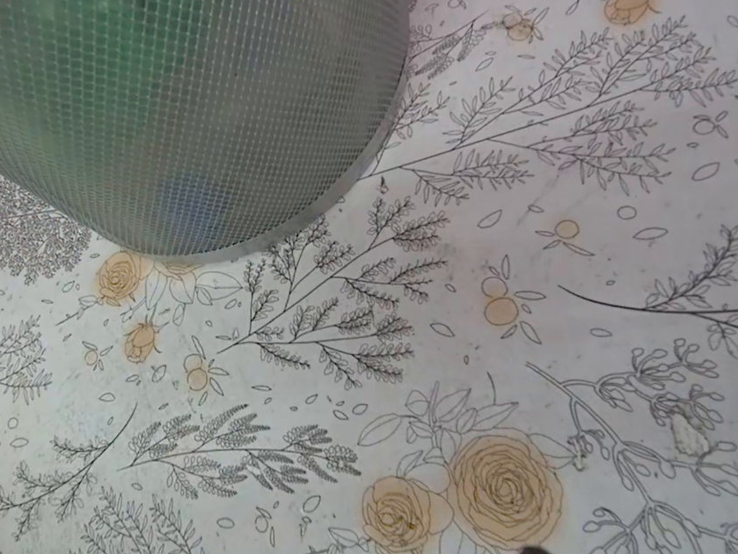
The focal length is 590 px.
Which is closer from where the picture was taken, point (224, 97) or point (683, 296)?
point (224, 97)

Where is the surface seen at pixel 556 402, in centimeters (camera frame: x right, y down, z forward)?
(6.8, 4.4, 25.5)

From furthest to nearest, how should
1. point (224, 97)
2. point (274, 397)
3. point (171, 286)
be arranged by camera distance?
point (171, 286) → point (274, 397) → point (224, 97)

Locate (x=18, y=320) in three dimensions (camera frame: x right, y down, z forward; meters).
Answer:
(-0.200, 0.024, 0.305)

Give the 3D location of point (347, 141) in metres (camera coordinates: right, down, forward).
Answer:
(-0.012, -0.056, 0.264)

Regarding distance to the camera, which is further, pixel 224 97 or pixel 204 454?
pixel 204 454

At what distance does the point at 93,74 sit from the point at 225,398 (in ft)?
0.526

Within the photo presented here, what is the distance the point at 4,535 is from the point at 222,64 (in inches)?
9.71

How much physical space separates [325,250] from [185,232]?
0.069 metres

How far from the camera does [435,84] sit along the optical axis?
0.308 metres

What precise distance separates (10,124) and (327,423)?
0.171 metres

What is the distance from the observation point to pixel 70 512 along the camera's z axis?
26.8cm

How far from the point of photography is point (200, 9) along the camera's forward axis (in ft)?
0.513

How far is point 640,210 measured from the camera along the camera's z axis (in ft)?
0.900

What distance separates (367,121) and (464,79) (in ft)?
0.209

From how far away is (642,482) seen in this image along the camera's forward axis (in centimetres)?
24.4

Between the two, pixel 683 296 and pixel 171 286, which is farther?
pixel 171 286

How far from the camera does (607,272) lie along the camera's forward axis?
268mm

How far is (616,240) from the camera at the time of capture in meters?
0.272

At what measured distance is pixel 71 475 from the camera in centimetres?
27.3

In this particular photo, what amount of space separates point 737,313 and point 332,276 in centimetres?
15.1

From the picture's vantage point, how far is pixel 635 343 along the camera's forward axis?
0.259m

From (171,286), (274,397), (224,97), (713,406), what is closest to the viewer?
(224,97)
